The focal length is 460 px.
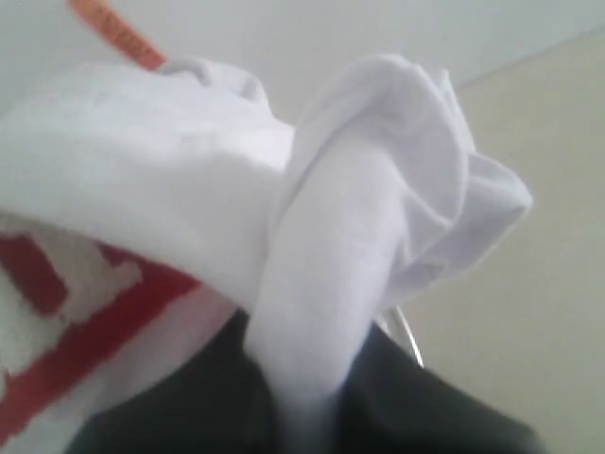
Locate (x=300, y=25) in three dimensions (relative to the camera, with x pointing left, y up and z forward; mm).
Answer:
(0, 114, 295)

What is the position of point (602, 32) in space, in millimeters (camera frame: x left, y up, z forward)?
(-331, 190, 514)

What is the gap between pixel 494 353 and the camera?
324 mm

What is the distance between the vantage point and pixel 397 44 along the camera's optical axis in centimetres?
35.4

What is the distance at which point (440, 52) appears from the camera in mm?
390

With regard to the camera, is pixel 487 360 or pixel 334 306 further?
pixel 487 360

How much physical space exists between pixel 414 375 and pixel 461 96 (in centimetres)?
44.2

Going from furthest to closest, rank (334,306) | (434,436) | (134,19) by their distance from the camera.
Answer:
(134,19), (334,306), (434,436)

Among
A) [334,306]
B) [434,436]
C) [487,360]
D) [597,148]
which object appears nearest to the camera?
[434,436]

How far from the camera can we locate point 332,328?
0.085 m

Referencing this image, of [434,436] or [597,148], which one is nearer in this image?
[434,436]

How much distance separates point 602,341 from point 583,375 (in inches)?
1.21

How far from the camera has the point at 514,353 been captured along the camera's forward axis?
1.065ft

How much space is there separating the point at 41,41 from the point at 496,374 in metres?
0.337

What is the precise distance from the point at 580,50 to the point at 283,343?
21.96 inches

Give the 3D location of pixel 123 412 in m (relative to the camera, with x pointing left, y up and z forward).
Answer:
(0.021, -0.025, 0.056)

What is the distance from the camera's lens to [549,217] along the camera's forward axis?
0.387m

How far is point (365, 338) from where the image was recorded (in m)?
0.083

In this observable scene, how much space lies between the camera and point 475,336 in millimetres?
330

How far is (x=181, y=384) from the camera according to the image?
6.5 cm

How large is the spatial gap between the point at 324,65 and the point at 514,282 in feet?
0.706

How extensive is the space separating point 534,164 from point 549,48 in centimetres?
15.8

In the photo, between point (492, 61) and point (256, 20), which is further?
point (492, 61)
